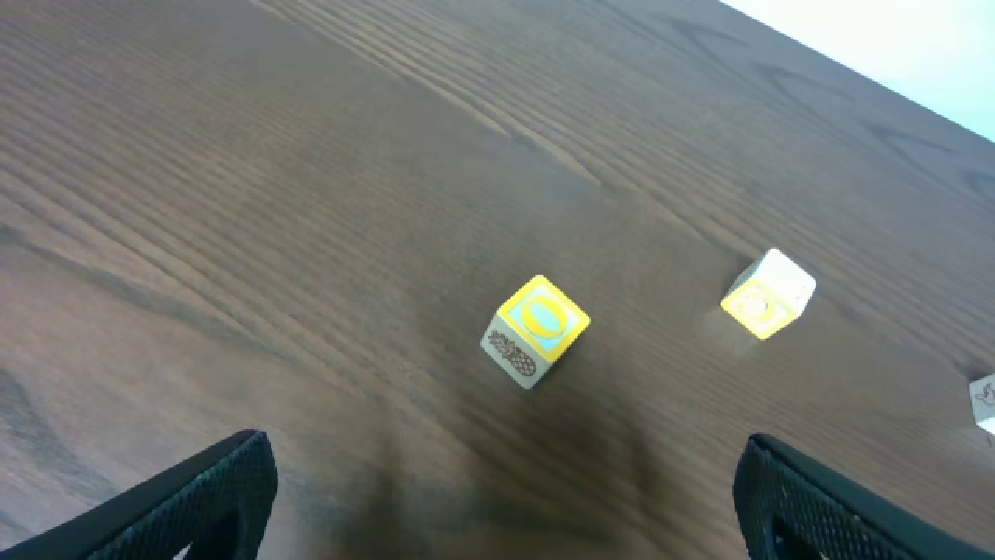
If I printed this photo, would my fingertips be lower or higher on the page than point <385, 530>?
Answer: higher
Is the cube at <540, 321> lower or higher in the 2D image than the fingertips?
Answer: higher
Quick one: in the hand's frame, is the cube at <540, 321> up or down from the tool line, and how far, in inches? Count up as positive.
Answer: -1.1
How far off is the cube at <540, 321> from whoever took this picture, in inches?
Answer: 7.8
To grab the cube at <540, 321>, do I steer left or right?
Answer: right
